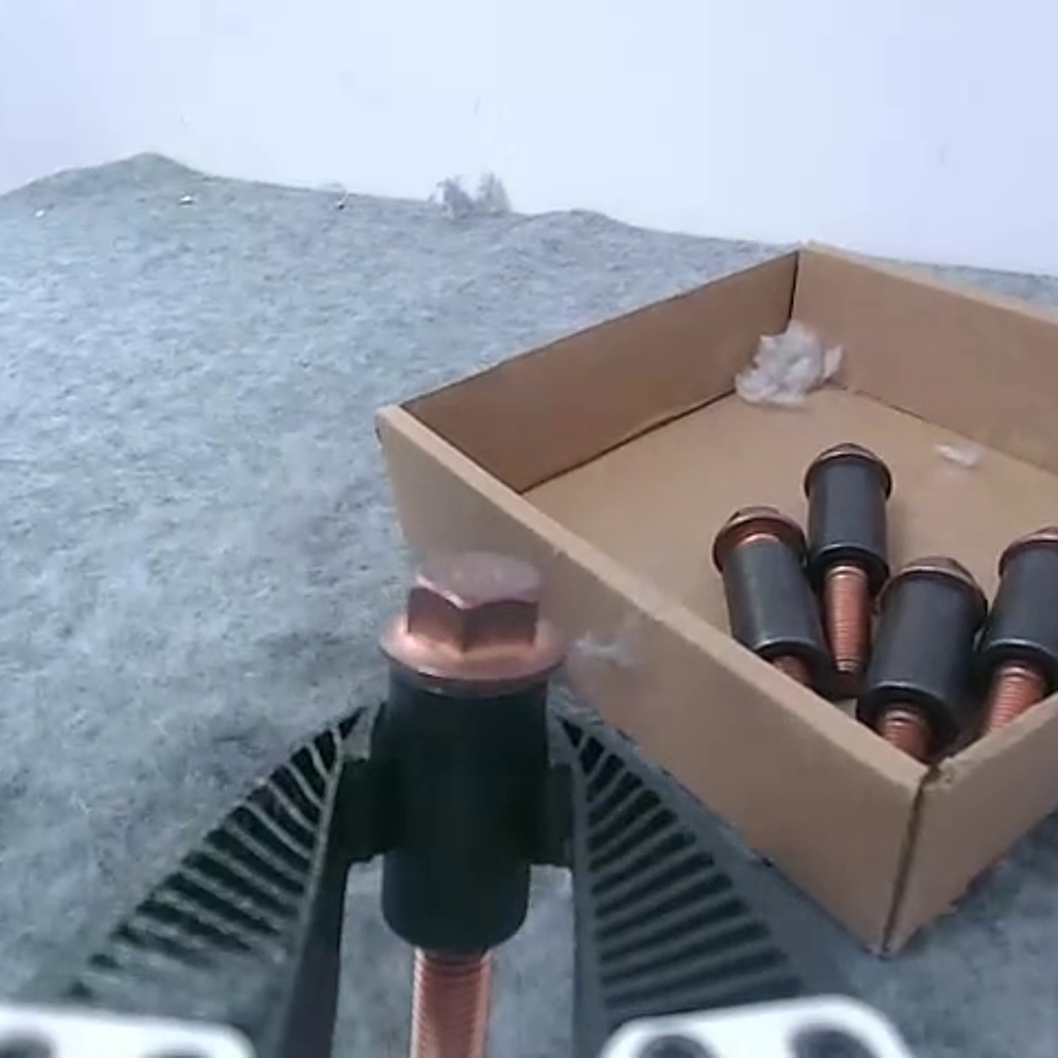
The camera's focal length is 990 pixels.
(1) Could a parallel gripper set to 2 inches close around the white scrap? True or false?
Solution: true
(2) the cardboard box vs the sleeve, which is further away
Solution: Probably the cardboard box.
